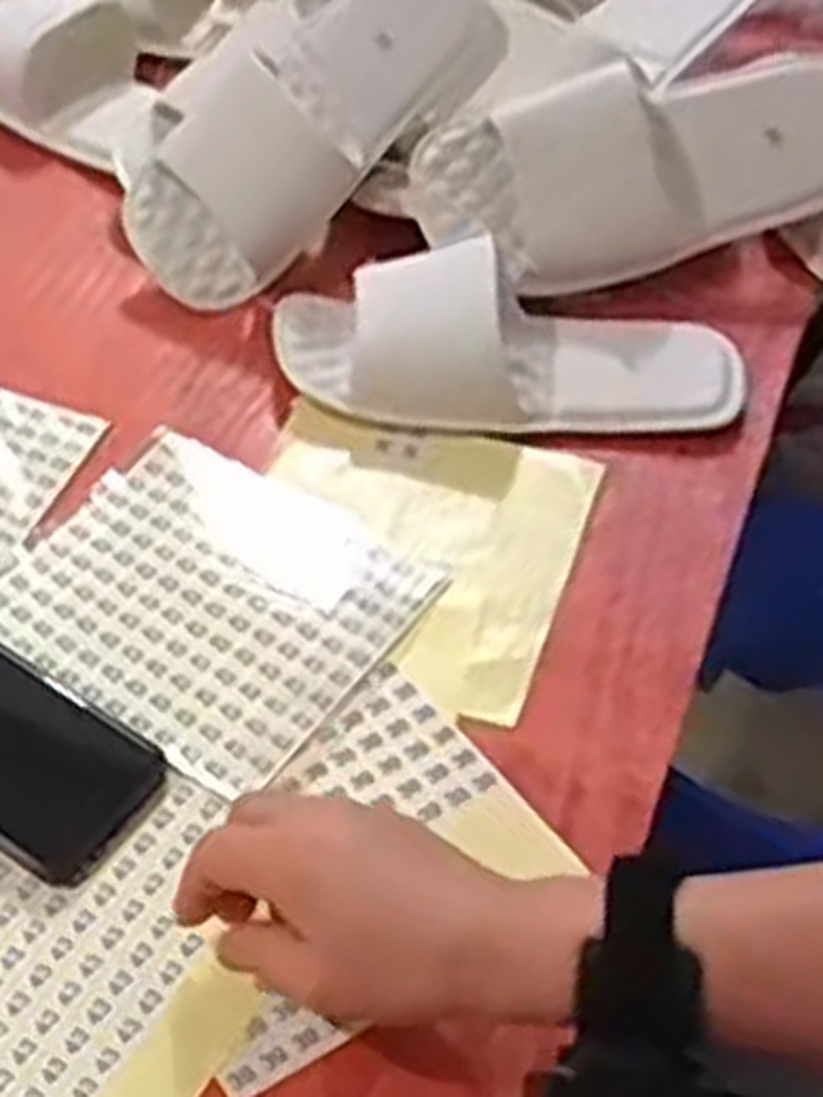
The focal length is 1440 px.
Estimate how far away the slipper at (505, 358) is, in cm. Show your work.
Edges: (271, 353), (742, 356)
Real size across the line of sight ≈ 23.8 cm
Apparent size = sqrt((742 - 271)^2 + (356 - 353)^2) = 471 px
Depth = focal length * real size / apparent size = 1440 * 23.8 / 471 = 72.8 cm
